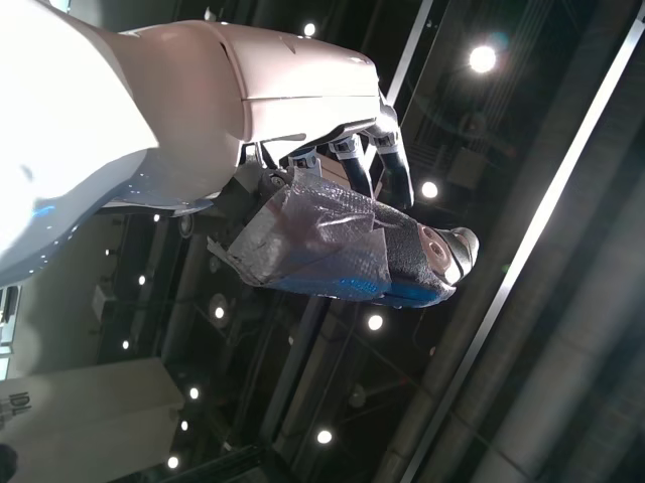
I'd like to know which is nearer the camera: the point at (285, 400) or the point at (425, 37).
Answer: the point at (425, 37)
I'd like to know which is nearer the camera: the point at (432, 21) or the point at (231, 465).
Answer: the point at (432, 21)
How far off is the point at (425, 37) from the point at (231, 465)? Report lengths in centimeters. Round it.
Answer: 90 centimetres
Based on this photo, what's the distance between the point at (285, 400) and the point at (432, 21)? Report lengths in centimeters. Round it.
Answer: 77 centimetres
